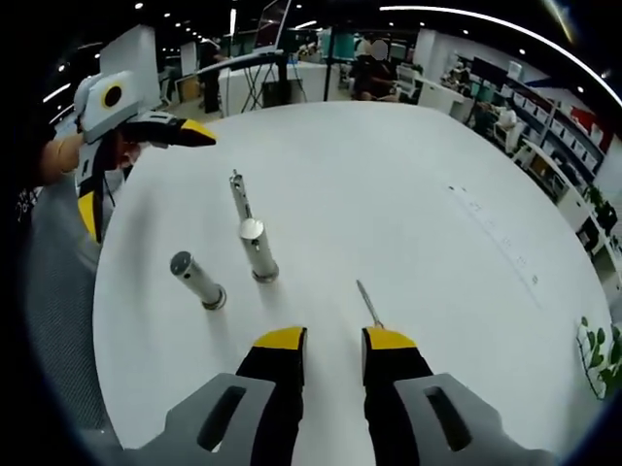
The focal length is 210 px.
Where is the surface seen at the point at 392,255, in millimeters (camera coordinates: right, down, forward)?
(72, 21, 210)

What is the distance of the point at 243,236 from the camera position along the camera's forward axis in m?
0.132

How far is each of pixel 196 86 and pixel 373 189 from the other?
4.935 m

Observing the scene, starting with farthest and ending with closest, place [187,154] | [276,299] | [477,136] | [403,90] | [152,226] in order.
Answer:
[403,90], [477,136], [187,154], [152,226], [276,299]

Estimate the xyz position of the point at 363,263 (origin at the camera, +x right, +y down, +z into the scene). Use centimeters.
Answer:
(4.0, 2.7, 20.2)

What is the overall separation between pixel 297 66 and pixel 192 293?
6.783 ft

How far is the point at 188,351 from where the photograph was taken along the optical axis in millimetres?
130

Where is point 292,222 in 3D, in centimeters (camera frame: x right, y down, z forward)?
(-3.6, -1.5, 22.9)

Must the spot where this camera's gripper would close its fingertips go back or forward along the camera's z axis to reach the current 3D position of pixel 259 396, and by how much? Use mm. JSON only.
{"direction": "back", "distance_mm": 76}

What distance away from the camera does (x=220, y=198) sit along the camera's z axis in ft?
0.814

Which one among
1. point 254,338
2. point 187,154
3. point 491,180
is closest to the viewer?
point 254,338

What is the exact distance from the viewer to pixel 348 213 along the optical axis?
244 mm

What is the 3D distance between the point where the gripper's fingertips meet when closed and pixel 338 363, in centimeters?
4.4

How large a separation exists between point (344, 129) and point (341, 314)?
38.4 cm

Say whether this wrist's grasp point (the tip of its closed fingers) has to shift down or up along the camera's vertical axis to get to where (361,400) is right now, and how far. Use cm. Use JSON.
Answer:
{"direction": "down", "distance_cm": 6.8}

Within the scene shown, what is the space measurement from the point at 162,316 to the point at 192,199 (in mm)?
169

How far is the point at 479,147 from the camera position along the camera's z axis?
19.89 inches

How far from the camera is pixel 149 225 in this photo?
8.28 inches

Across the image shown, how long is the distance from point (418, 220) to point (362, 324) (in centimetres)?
15.5

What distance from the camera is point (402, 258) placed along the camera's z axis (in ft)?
0.685

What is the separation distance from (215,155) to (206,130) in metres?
0.157

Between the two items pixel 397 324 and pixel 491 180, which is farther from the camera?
pixel 491 180

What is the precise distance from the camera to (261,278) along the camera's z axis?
17.8 centimetres

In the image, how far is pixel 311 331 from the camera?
6.21 inches

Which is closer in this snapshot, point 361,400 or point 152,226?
point 361,400

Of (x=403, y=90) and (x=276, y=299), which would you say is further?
(x=403, y=90)

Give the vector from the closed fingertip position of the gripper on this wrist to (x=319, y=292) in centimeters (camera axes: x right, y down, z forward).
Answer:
(-0.8, -1.1, 5.4)
